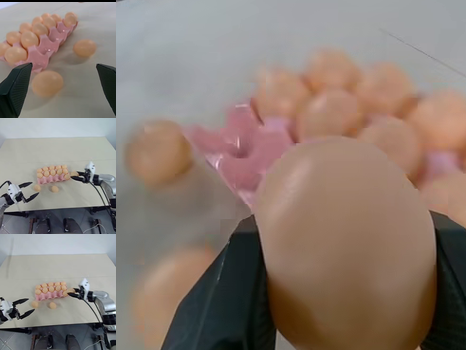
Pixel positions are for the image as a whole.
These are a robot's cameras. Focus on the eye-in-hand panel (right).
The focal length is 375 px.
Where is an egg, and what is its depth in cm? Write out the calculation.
Pixel: (346, 251)
Edge pixels: (267, 270), (435, 240)
Size in the image = √((435 - 267)² + (270 - 240)²) = 171 px
Physical size ≈ 3.2 cm
Depth = focal length × physical size / size in the image = 375 × 3.2 / 171 = 7.0 cm
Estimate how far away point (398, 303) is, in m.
0.066
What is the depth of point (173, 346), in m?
0.058
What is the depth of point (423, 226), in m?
0.071
